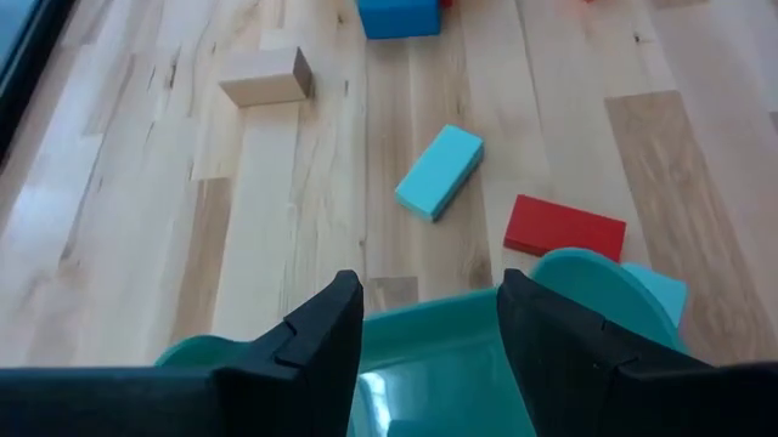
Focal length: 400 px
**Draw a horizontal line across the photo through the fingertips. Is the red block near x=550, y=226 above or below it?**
above

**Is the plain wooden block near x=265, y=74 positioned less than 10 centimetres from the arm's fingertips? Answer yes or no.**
no

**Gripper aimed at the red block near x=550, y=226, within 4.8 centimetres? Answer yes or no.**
no

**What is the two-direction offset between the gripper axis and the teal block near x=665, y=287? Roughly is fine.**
right by 12 centimetres, then down by 4 centimetres

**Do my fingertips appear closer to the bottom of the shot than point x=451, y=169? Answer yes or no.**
yes

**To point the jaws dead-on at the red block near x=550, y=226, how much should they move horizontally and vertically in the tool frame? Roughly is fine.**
right by 8 centimetres, then down by 2 centimetres

